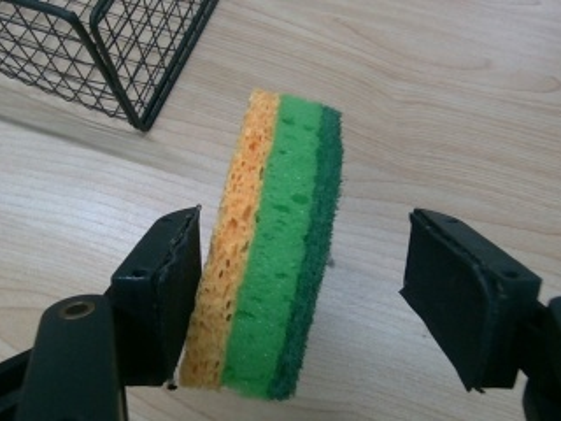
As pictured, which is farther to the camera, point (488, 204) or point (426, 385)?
point (488, 204)

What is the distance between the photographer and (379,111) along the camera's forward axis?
0.708 ft

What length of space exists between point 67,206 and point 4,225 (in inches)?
1.24

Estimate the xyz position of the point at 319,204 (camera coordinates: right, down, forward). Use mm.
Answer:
(9, -1, 88)

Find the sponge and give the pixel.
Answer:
[272,255]

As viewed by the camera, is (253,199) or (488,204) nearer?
(253,199)

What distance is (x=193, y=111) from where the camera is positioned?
211 mm

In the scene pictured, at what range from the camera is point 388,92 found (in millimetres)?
221

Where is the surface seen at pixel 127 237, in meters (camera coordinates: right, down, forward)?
(-0.075, 0.013, 0.185)

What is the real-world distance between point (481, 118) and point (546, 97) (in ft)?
0.145

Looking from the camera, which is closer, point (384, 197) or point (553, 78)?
point (384, 197)

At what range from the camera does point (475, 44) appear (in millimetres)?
236

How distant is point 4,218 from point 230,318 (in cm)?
16.5

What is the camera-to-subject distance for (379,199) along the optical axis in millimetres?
197

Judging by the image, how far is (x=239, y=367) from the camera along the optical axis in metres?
0.083

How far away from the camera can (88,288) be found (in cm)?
17.6

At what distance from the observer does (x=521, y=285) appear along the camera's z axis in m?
0.067
